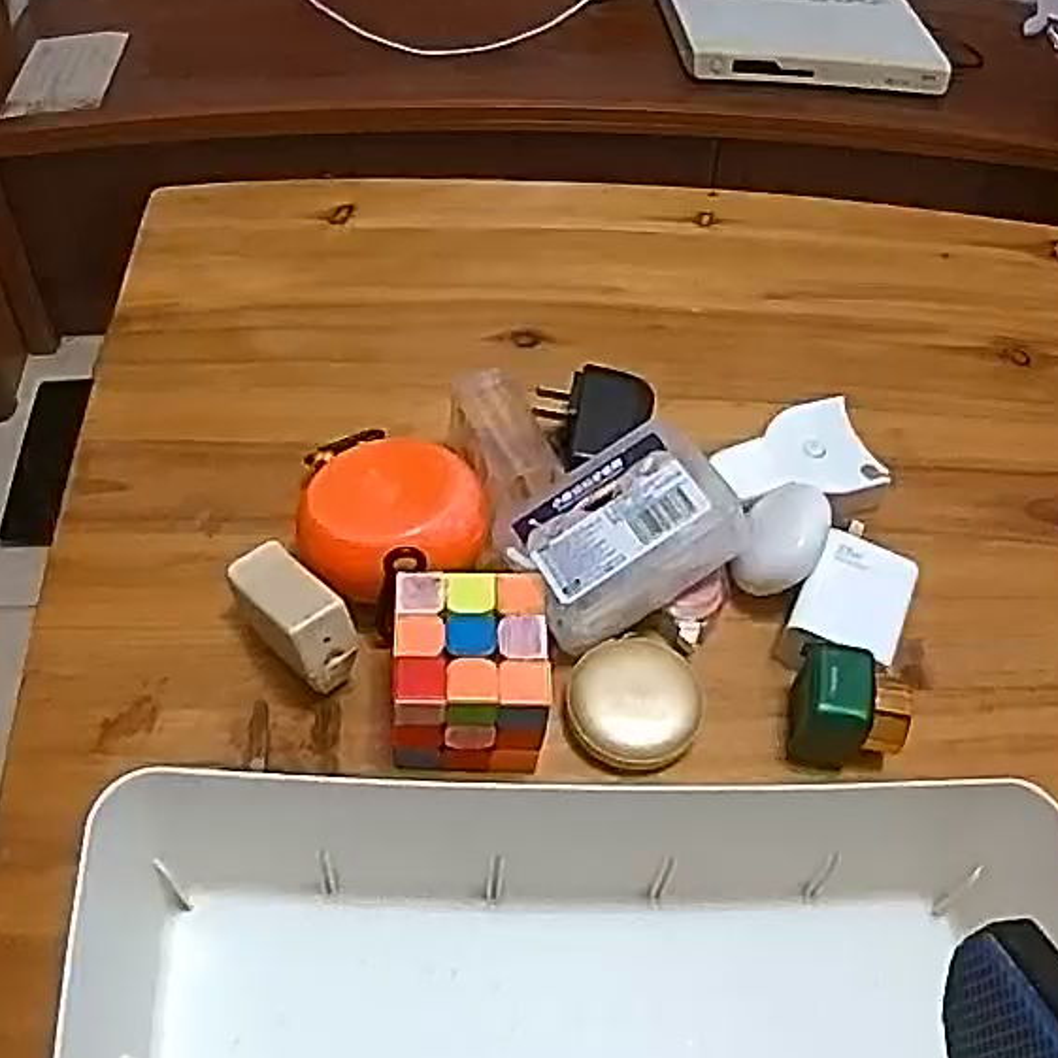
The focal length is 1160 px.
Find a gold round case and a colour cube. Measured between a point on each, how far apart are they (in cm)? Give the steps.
Gold round case: pixel (636, 706), depth ≈ 43.7 cm
Colour cube: pixel (470, 668), depth ≈ 39.9 cm
Offset in the image plane ≈ 6.6 cm
Depth offset = 43.7 - 39.9 = 3.8 cm
Total distance = √(offset in the image plane² + depth offset²) = √(6.6² + 3.8²) = 7.6 cm
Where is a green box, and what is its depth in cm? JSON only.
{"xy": [838, 706], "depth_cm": 41.2}
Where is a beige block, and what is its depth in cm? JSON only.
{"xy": [291, 621], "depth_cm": 42.0}
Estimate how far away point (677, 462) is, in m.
0.45
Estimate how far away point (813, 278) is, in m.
0.59
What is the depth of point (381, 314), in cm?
56.9
